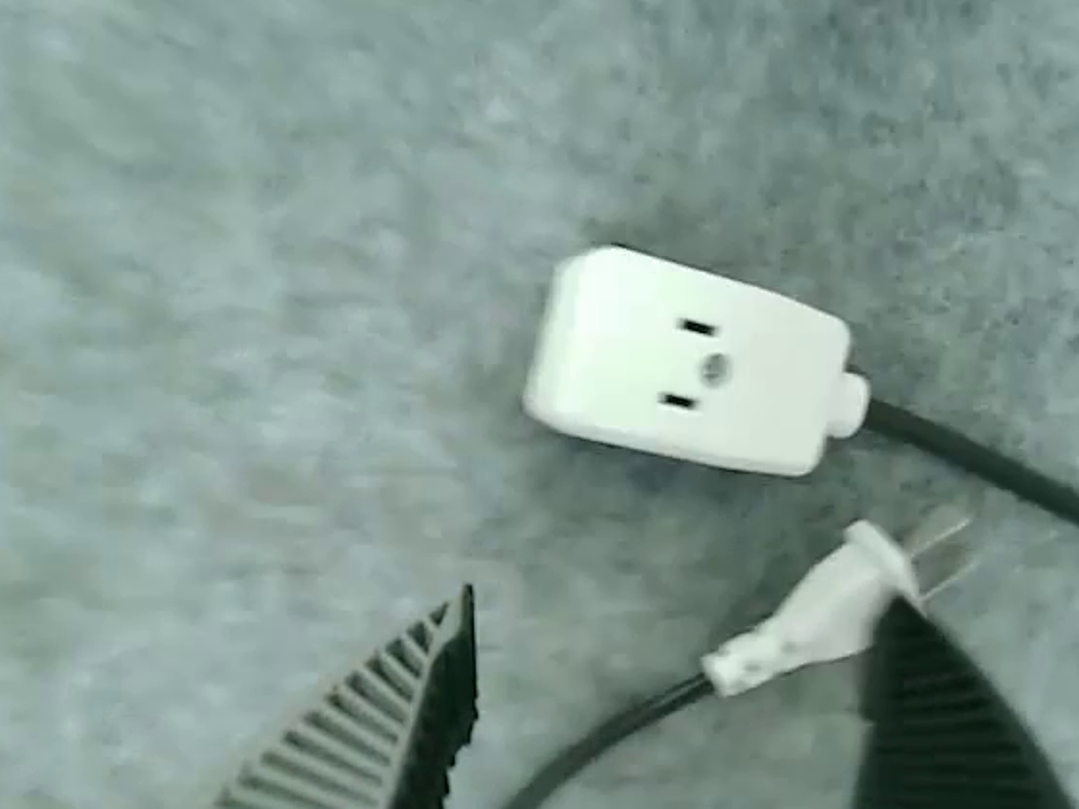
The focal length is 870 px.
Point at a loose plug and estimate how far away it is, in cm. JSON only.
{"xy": [833, 603], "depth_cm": 15.6}
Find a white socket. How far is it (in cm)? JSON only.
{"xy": [688, 361], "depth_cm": 14.1}
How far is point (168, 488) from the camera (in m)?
0.150
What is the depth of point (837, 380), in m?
0.148
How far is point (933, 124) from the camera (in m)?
0.168
